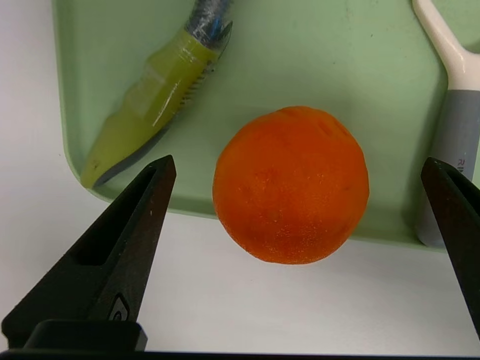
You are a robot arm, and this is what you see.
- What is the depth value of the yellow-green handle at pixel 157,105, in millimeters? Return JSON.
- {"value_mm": 183}
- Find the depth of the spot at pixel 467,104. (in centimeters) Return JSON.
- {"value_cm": 15.6}
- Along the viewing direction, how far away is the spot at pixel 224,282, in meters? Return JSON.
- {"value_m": 0.229}
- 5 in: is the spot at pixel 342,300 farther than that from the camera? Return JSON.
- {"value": true}
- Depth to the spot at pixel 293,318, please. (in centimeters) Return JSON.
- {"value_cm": 22.3}
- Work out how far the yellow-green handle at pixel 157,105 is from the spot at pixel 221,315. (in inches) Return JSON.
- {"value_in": 6.0}
